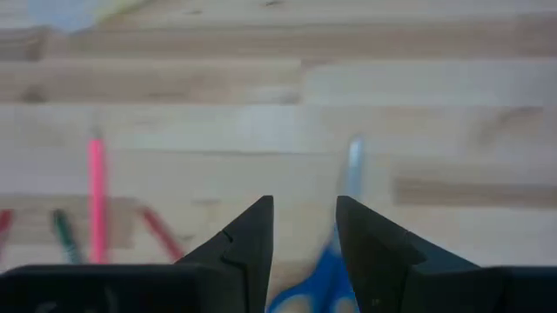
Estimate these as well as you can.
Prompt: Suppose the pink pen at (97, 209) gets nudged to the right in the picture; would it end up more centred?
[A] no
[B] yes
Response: B

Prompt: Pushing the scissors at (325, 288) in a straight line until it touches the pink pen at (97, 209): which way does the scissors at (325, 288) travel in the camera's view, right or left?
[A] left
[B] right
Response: A

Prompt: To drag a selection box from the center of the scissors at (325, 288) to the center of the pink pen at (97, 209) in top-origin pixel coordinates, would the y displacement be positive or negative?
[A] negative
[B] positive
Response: A

